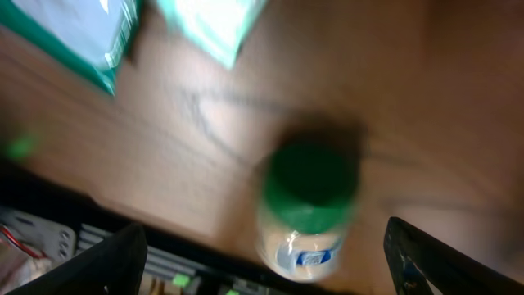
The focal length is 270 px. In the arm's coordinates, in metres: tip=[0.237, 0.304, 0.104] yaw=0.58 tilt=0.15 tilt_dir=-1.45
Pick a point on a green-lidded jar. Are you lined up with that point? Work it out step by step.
Green-lidded jar: pixel (306, 211)
Spot straight below the gripper: (270, 110)
Offset right in the picture ≈ 0.025 m
Offset up in the picture ≈ -0.045 m
Picture right, in the arm's axes = (cos(yaw), sin(yaw)) = (cos(0.58), sin(0.58)) = (0.836, 0.548)
Picture up, in the arm's axes = (-sin(yaw), cos(yaw)) = (-0.548, 0.836)
Move = offset right * picture right + offset up * picture up = 0.025 * (0.836, 0.548) + (-0.045) * (-0.548, 0.836) = (0.046, -0.024) m
Goal = tip + move = (0.237, 0.304) + (0.046, -0.024) = (0.283, 0.280) m
Length of the move = sqrt(0.046^2 + (-0.024)^2) = 0.052 m
Lined up (within 0.02 m)? 0.052 >= 0.02, so no
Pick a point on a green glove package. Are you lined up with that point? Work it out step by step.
Green glove package: pixel (80, 29)
Spot straight below the gripper: (270, 110)
Offset right in the picture ≈ -0.102 m
Offset up in the picture ≈ 0.058 m
Picture right, in the arm's axes = (cos(yaw), sin(yaw)) = (cos(0.58), sin(0.58)) = (0.836, 0.548)
Picture up, in the arm's axes = (-sin(yaw), cos(yaw)) = (-0.548, 0.836)
Move = offset right * picture right + offset up * picture up = -0.102 * (0.836, 0.548) + 0.058 * (-0.548, 0.836) = (-0.117, -0.007) m
Goal = tip + move = (0.237, 0.304) + (-0.117, -0.007) = (0.120, 0.297) m
Length of the move = sqrt((-0.117)^2 + (-0.007)^2) = 0.117 m
Lined up (within 0.02 m)? 0.117 >= 0.02, so no
